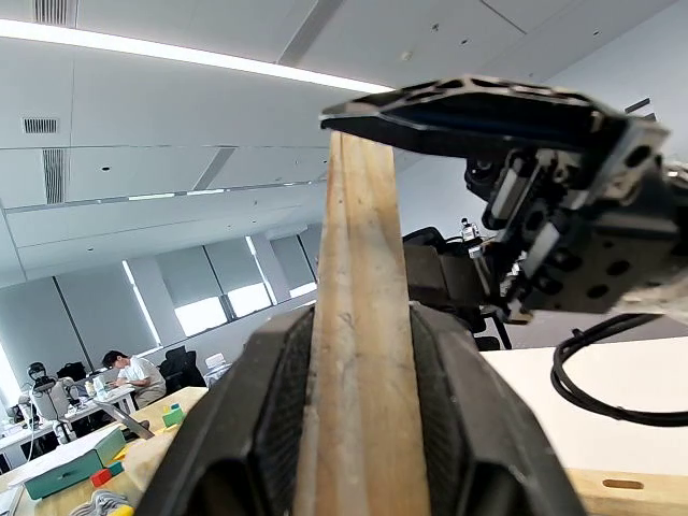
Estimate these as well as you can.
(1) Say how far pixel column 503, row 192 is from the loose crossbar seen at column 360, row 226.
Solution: around 8.6 cm
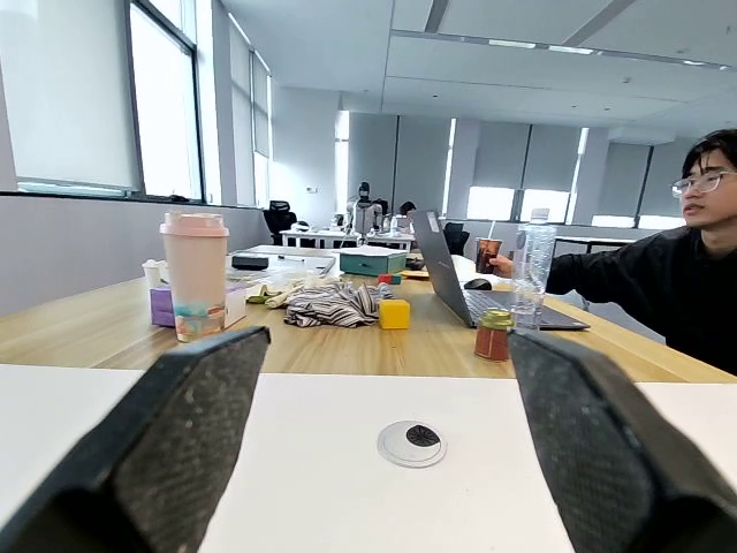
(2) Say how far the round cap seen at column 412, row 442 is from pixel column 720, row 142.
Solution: around 101.9 cm
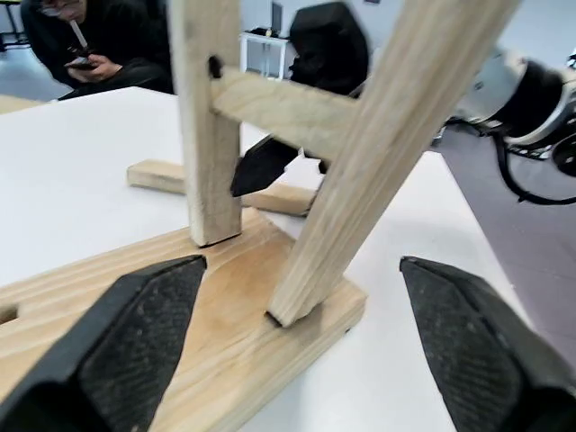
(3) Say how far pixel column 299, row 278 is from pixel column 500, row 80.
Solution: around 22.7 cm
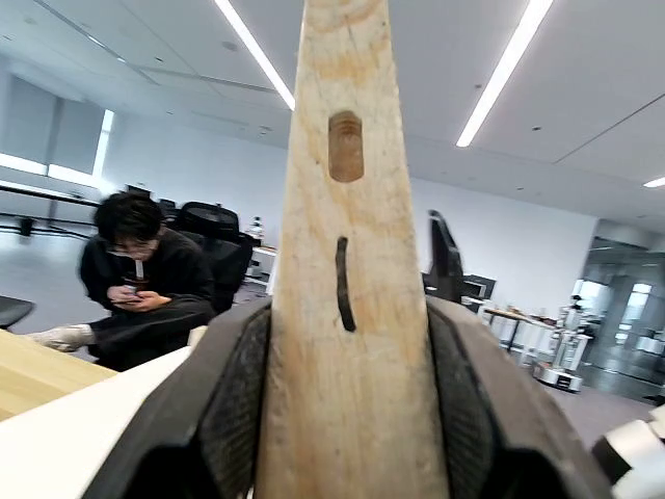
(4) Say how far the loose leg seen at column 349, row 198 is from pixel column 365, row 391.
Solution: around 5.4 cm
